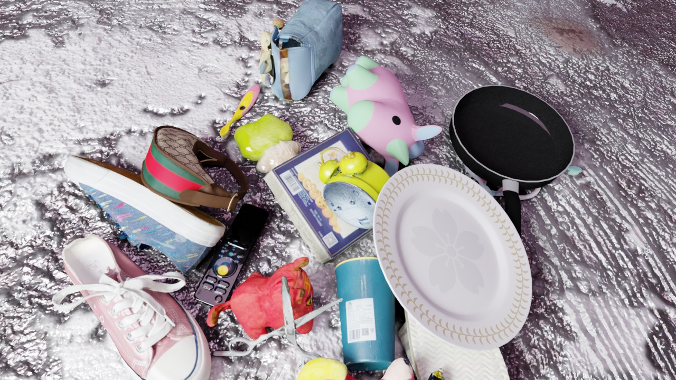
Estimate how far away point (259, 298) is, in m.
0.527
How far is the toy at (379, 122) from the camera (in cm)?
77.8
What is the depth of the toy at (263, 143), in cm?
73.5
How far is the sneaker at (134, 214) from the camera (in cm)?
62.9
